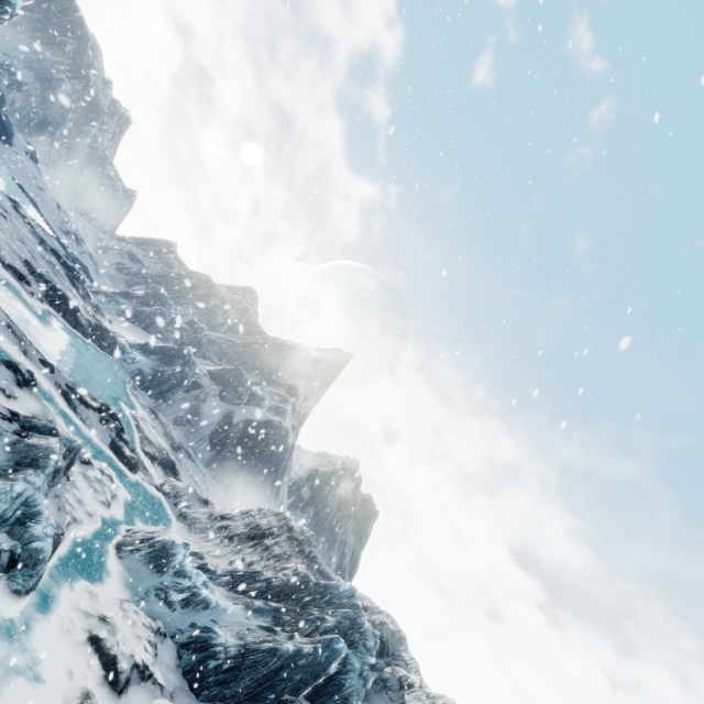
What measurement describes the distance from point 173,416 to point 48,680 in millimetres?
33299

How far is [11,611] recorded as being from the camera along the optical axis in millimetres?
6754

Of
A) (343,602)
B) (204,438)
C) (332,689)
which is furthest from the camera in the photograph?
(204,438)

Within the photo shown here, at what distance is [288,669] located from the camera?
11.4 metres

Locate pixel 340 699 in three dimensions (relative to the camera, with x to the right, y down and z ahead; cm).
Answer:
(-39, 1164, 1180)

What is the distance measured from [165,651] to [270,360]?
187 ft

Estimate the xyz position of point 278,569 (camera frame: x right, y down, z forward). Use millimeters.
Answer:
(-3832, 11379, 18438)

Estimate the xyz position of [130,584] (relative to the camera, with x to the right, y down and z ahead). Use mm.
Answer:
(-6651, 6981, 10562)

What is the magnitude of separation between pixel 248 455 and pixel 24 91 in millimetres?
98561

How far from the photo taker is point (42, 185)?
56.1 meters

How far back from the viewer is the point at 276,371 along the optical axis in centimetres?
6494

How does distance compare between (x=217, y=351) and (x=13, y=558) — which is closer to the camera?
(x=13, y=558)

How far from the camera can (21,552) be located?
23.5 feet

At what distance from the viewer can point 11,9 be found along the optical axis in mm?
27969

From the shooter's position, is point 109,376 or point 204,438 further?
point 204,438

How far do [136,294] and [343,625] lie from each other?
48.5 meters

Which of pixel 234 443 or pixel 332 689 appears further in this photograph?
pixel 234 443

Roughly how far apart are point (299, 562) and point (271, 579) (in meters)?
4.75

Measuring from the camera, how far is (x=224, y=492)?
38.8 metres

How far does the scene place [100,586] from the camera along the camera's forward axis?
9695mm

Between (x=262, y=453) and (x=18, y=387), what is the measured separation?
34.1 meters

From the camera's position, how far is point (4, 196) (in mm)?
31000

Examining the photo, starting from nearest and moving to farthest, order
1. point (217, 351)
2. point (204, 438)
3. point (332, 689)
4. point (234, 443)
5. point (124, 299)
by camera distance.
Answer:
point (332, 689) → point (204, 438) → point (234, 443) → point (124, 299) → point (217, 351)
